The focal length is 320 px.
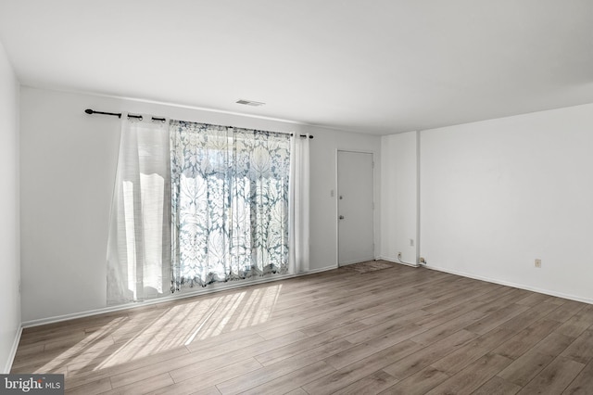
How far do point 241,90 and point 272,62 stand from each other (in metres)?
0.88

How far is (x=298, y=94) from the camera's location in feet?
11.8

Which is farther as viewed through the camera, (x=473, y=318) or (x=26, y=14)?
(x=473, y=318)

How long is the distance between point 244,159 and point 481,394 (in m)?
3.67

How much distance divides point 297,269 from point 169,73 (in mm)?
3459

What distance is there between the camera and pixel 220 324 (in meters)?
3.41

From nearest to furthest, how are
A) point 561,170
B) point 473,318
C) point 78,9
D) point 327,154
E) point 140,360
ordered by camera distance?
1. point 78,9
2. point 140,360
3. point 473,318
4. point 561,170
5. point 327,154

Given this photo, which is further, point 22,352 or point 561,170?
point 561,170

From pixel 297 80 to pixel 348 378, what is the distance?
8.59 feet

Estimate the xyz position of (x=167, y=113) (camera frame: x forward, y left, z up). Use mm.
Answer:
(4055, 1623, 1053)

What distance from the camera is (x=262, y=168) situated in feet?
15.8

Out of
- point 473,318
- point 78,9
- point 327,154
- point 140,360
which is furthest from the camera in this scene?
point 327,154

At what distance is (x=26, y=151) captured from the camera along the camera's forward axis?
3.29 metres

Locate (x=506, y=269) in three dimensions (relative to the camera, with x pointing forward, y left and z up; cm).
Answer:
(478, -311, -106)

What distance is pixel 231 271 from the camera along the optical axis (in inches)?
178

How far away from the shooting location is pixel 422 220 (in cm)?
592

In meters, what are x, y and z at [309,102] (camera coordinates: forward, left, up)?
(3.96, -0.15, 1.16)

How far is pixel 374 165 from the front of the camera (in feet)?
21.0

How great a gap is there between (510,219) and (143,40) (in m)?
5.07

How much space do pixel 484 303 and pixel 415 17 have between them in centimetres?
355

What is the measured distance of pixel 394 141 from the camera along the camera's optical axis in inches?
249

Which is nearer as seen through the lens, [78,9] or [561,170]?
[78,9]

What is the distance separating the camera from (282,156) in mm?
5039
